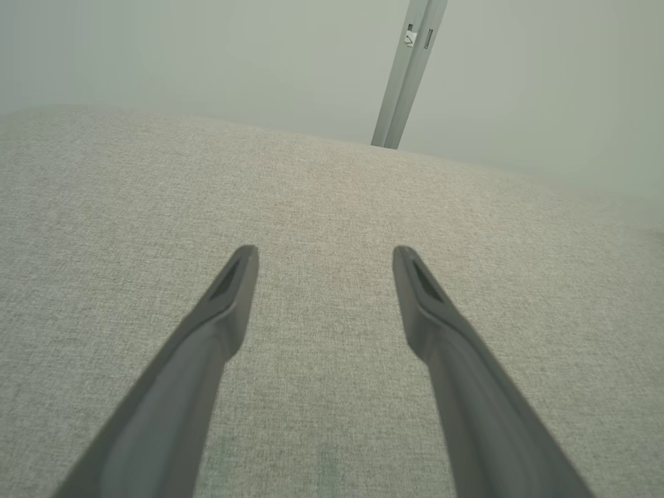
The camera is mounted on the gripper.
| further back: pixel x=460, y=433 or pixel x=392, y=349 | Pixel x=392, y=349. |
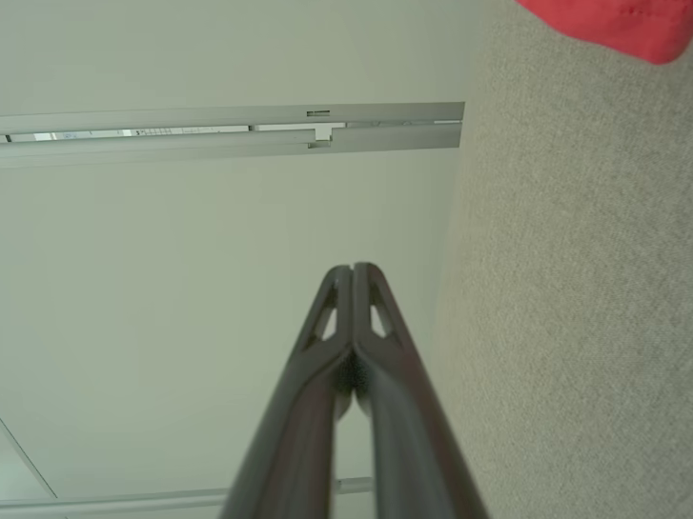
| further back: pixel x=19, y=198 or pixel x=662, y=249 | Pixel x=19, y=198. |
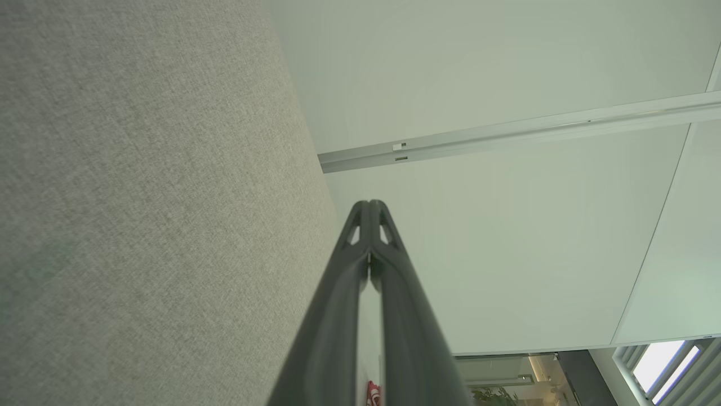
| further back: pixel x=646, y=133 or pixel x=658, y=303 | Pixel x=658, y=303. |
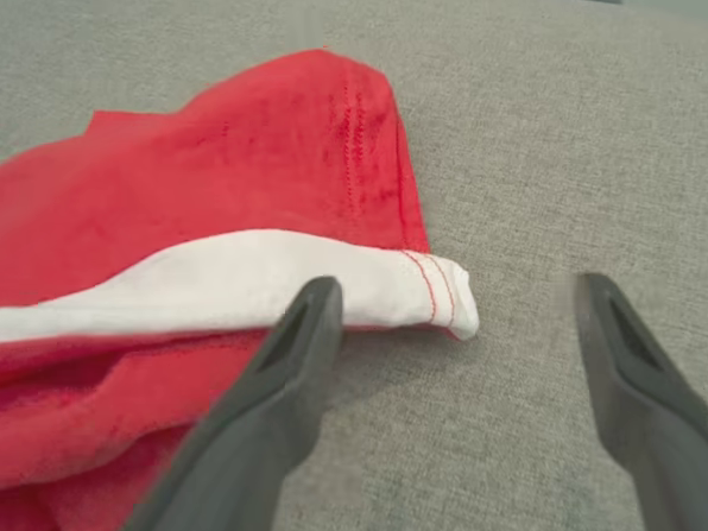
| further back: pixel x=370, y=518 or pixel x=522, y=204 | Pixel x=522, y=204. |
